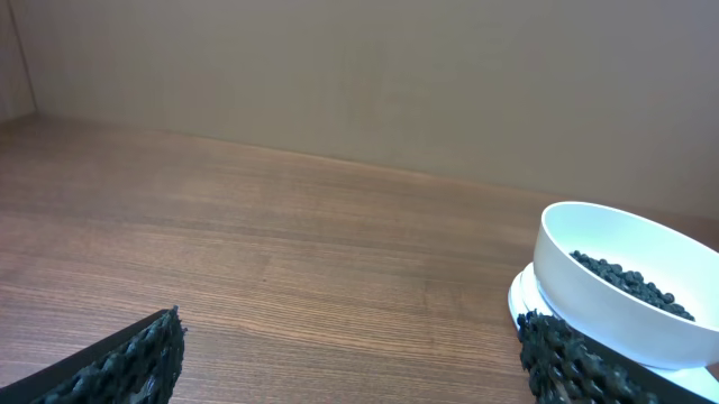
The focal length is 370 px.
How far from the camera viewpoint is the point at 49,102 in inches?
23.28

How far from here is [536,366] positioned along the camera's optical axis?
9.5cm

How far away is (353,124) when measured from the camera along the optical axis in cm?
59.6

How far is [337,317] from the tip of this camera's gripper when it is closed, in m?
0.232

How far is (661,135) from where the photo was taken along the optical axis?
585 mm

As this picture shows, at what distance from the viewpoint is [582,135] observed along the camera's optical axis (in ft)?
1.934

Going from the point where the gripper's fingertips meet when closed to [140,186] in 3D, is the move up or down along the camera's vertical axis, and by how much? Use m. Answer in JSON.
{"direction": "up", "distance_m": 0.054}

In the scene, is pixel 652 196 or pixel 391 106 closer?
pixel 391 106

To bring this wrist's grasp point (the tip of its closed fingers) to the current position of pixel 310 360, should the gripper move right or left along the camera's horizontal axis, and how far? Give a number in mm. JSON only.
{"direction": "left", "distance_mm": 37}

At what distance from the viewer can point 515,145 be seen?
60.3cm

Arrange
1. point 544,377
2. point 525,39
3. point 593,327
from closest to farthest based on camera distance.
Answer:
point 544,377, point 593,327, point 525,39

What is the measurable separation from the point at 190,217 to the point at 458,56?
429mm

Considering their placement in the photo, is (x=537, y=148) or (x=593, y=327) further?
(x=537, y=148)

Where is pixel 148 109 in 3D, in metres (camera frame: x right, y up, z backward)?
(-0.348, 0.154, -0.593)

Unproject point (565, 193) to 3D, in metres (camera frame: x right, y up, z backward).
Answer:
(0.363, 0.017, -0.642)

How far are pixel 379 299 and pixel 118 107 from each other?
54.3 centimetres

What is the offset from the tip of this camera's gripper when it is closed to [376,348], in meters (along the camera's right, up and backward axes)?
(0.014, -0.084, -0.200)

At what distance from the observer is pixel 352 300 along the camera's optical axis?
0.338 m

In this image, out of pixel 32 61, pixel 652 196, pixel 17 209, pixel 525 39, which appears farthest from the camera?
pixel 652 196

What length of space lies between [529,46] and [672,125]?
0.906ft

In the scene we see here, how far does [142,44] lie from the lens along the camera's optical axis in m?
0.544

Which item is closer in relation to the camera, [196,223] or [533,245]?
[196,223]

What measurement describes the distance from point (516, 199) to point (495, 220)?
10.6cm

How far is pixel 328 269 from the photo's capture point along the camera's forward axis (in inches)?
14.50

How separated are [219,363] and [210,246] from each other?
0.455 feet

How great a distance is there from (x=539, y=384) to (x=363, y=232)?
34.8cm

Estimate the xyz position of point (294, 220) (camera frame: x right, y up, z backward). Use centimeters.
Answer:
(-7.9, -2.1, -43.5)
